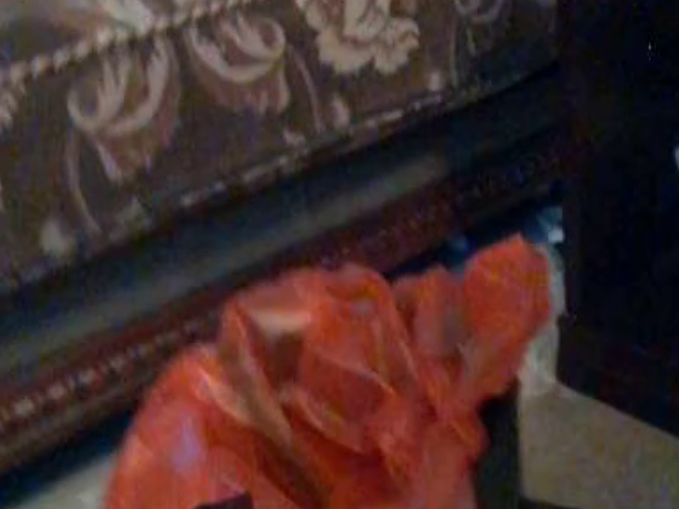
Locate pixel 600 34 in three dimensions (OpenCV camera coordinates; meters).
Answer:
(0.299, -0.188, 0.667)

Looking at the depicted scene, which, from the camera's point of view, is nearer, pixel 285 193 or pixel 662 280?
pixel 662 280

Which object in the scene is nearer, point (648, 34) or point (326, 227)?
point (648, 34)

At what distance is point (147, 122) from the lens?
71.2 cm

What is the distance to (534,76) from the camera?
1124 millimetres

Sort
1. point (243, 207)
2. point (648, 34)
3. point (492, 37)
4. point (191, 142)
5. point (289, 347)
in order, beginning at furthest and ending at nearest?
point (492, 37) → point (243, 207) → point (191, 142) → point (648, 34) → point (289, 347)

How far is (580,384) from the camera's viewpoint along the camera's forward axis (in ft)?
2.467

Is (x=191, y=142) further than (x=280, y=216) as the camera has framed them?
No

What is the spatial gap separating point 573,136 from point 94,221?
57.6cm

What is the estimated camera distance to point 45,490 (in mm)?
825

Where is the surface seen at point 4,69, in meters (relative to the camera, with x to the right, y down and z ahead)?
(-0.362, -0.148, 0.648)

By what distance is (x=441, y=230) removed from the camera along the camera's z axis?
107.8 centimetres

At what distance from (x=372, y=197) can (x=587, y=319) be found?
399mm

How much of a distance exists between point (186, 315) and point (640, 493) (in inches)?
24.03

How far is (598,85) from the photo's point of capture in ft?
2.226

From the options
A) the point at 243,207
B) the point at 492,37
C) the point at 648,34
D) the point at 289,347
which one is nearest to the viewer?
the point at 289,347

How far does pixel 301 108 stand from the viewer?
810 mm

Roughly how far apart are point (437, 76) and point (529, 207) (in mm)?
518

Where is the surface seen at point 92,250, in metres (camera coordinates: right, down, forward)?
(-0.293, -0.003, 0.697)

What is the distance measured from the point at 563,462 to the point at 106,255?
23.94 inches

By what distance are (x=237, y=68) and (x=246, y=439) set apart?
0.543 meters

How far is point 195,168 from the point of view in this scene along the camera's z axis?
73.8 centimetres

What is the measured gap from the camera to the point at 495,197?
45.25 inches
